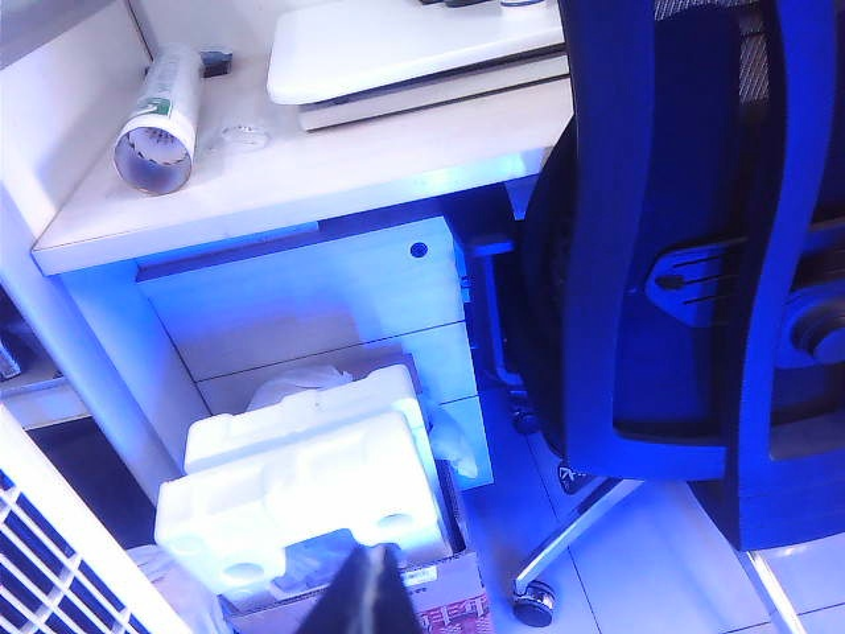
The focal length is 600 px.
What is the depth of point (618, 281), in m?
0.51
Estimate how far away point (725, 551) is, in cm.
101.4
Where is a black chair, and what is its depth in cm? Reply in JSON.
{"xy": [688, 266], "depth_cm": 53.2}
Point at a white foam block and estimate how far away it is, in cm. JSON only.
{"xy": [309, 488], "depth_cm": 57.9}
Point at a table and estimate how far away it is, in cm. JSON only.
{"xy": [329, 171], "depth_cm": 57.0}
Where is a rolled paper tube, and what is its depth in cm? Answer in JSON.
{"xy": [163, 118], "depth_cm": 55.6}
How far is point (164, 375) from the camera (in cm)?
70.5
